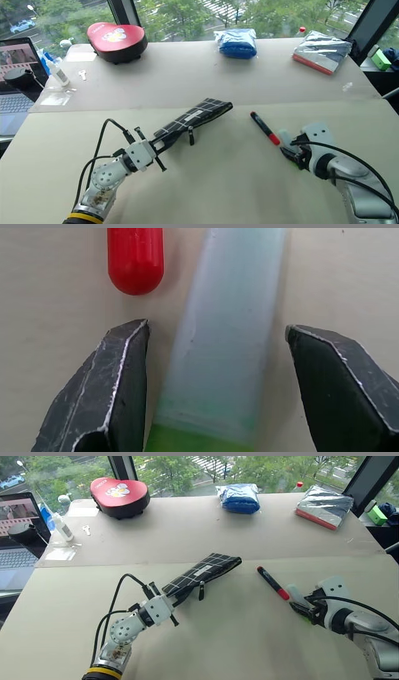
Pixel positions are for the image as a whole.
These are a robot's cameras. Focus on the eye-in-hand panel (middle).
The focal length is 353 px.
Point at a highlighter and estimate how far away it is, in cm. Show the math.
Location: (223, 338)
Edges: (177, 334), (266, 358)
Size in pixels = sqrt((266 - 177)**2 + (358 - 334)**2) = 92 px
True size ~ 2.7 cm
Depth = focal length * true size / size in pixels = 353 * 2.7 / 92 = 10.4 cm
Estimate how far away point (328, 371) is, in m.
0.076
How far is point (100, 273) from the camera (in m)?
0.113
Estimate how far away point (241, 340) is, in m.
0.097
